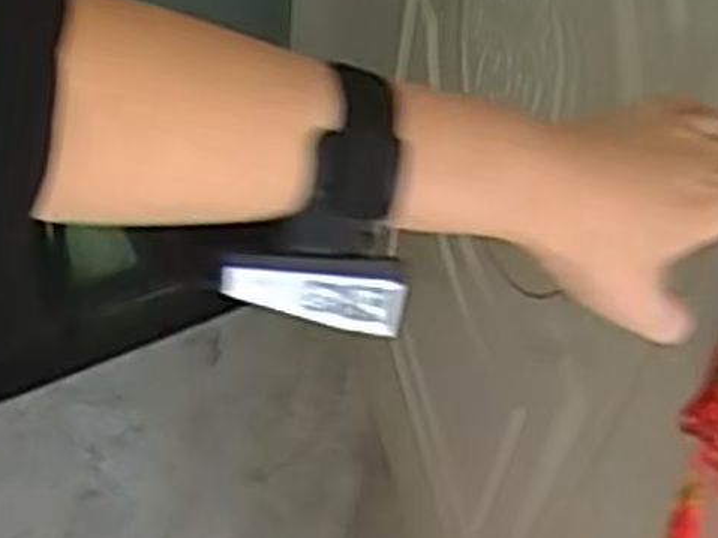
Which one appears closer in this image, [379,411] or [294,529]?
[294,529]

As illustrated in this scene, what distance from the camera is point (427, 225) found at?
1.366 feet

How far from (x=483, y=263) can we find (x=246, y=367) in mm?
741

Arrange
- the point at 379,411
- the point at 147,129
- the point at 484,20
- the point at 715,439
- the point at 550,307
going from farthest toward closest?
the point at 379,411 → the point at 484,20 → the point at 550,307 → the point at 715,439 → the point at 147,129

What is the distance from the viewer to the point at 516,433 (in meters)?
0.99

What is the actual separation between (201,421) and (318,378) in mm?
165

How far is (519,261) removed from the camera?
0.85 m

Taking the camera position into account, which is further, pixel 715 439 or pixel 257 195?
pixel 715 439

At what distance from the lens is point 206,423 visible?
149.6 centimetres

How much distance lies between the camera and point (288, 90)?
0.38 metres

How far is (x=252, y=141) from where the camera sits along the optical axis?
14.81 inches

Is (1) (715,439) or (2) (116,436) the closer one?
(1) (715,439)

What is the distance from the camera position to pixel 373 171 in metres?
0.39

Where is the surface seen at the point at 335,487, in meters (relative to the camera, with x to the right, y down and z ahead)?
(-0.030, 0.266, 1.407)

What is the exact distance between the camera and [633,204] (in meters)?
0.44

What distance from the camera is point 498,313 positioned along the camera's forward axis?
905 millimetres

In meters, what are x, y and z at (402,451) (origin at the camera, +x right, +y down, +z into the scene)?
(0.055, 0.235, 1.493)

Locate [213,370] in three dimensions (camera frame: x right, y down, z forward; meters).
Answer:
(-0.196, 0.137, 1.539)

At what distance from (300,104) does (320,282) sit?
73 millimetres

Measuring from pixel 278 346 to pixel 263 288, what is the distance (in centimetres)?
110.7

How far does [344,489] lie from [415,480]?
4.55 inches

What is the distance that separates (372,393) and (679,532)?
91.4 centimetres

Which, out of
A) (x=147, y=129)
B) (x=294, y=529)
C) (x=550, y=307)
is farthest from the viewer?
(x=294, y=529)
